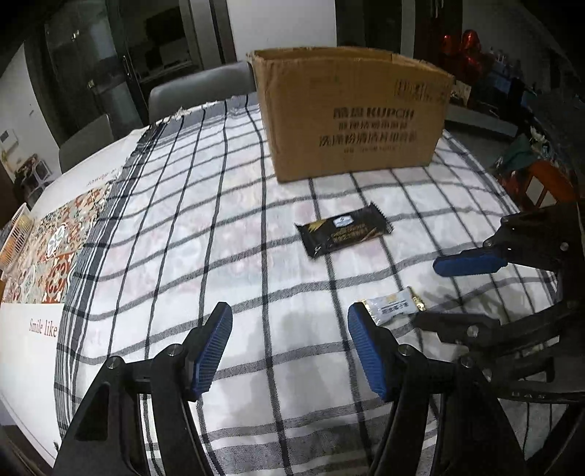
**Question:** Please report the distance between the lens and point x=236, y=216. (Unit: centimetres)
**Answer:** About 24.7 cm

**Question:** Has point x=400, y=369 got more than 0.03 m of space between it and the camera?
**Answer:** Yes

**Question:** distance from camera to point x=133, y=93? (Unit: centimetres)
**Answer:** About 96.5 cm

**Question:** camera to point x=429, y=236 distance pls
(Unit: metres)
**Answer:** About 0.209 m

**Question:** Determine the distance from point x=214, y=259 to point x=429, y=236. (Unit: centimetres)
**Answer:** About 22.8 cm

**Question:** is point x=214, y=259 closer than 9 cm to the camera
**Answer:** No

